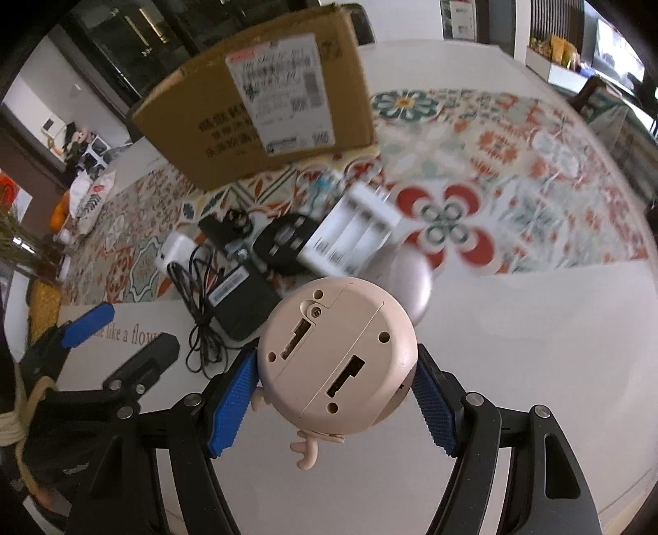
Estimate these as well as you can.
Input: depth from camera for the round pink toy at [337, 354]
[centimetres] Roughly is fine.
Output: 10 cm
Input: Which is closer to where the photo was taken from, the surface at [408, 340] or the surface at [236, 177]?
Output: The surface at [408, 340]
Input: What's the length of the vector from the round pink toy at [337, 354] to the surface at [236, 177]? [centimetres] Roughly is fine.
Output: 27 cm
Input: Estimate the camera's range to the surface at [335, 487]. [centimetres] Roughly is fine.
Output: 15 cm
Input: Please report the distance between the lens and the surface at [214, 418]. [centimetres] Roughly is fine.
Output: 7 cm
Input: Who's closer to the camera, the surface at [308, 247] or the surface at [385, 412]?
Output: The surface at [385, 412]
